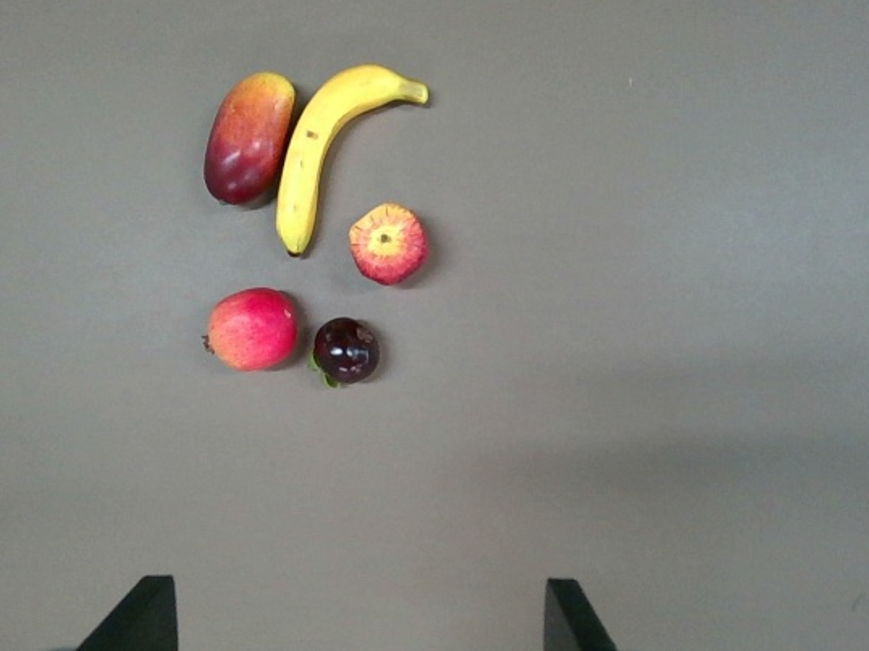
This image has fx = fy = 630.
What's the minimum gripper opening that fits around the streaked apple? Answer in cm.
6.6 cm
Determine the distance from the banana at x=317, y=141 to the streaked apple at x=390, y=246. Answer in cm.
11.8 cm
